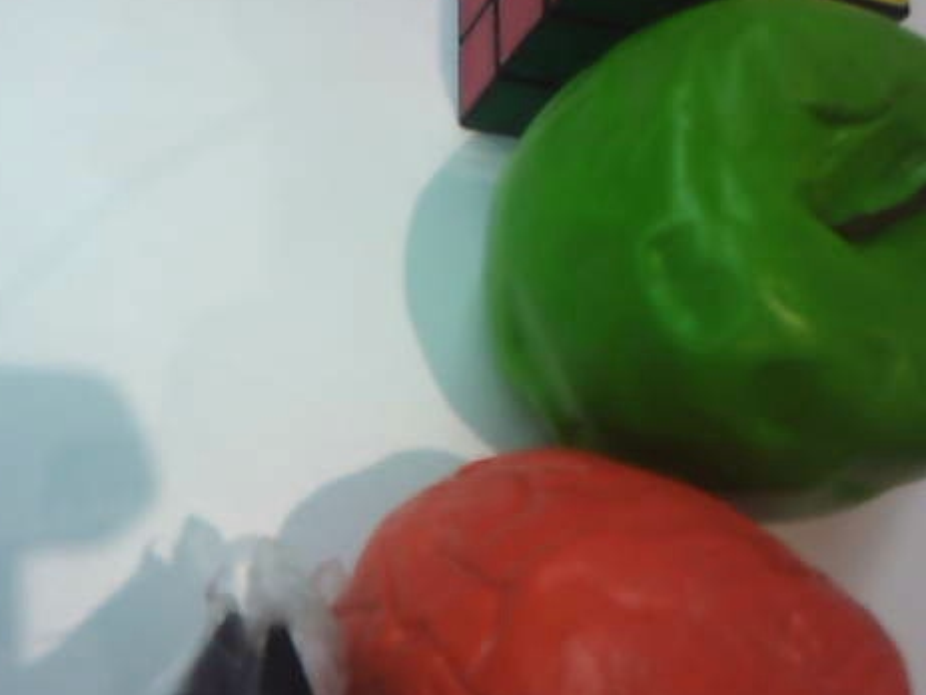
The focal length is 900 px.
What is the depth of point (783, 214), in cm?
11.4
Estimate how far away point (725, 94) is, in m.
0.119
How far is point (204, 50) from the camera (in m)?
0.176
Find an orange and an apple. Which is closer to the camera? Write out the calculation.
Orange: at (623, 618), depth ≈ 9.0 cm
Apple: at (731, 240), depth ≈ 11.2 cm
Compare the depths: 9.0 < 11.2
Closer to the camera: orange
